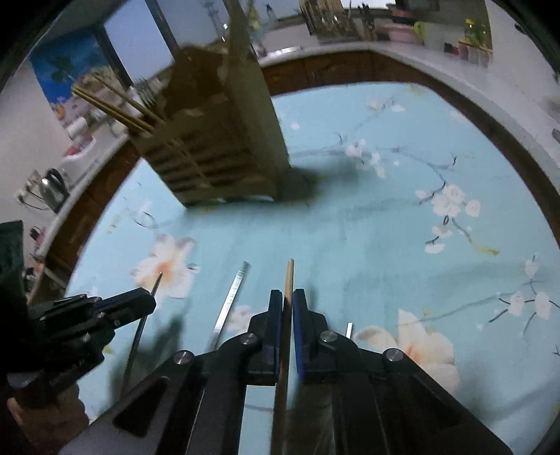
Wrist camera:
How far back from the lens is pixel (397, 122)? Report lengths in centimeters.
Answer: 25.0 cm.
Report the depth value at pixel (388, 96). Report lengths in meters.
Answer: It's about 0.311 m away.
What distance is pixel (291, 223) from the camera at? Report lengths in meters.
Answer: Approximately 0.194 m.
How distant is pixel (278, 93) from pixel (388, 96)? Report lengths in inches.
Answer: The distance is about 36.0 in.
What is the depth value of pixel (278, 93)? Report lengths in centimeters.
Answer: The camera is 100.7 cm from pixel (278, 93).
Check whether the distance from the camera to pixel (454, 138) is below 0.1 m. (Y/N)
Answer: N
